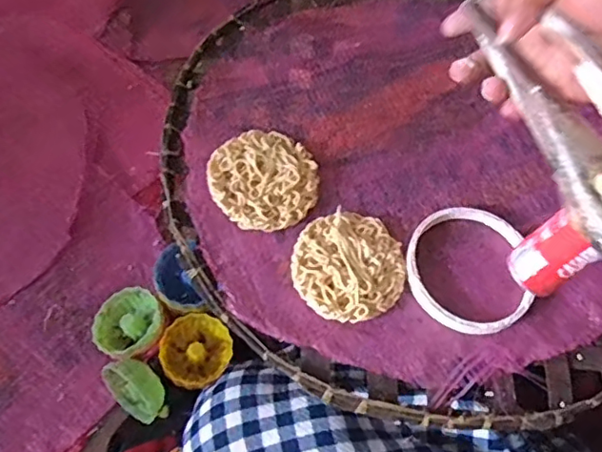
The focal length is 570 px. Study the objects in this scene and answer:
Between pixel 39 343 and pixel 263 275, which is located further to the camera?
pixel 39 343

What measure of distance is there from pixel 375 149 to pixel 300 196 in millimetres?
76

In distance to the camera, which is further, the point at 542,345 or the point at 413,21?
the point at 413,21

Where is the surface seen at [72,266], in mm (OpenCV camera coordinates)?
(-227, 41, 584)

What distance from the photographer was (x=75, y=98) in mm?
677

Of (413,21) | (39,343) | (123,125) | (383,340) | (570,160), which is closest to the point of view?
(570,160)

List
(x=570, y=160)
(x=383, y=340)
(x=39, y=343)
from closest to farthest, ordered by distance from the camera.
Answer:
(x=570, y=160) → (x=383, y=340) → (x=39, y=343)

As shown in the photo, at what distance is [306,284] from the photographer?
35.9 cm

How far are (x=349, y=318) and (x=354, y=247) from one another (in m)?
0.05

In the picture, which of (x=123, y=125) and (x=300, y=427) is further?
(x=123, y=125)

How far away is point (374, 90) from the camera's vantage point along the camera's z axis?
452 millimetres

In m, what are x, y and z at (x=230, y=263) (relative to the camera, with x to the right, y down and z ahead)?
(-0.045, 0.024, 0.369)

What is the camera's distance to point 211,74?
1.434 ft

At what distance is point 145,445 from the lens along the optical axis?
0.49 m

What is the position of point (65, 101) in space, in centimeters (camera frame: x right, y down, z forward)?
(-27.1, -14.3, 67.3)

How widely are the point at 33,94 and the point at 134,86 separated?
11.1cm

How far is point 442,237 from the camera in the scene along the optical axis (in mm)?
390

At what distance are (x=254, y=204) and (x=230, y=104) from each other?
0.299 feet

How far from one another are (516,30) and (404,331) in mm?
187

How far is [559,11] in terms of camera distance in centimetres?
28.7

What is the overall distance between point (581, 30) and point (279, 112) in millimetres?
217

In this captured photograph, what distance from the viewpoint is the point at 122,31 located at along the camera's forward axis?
728 millimetres

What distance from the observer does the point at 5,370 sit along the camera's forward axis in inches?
20.98
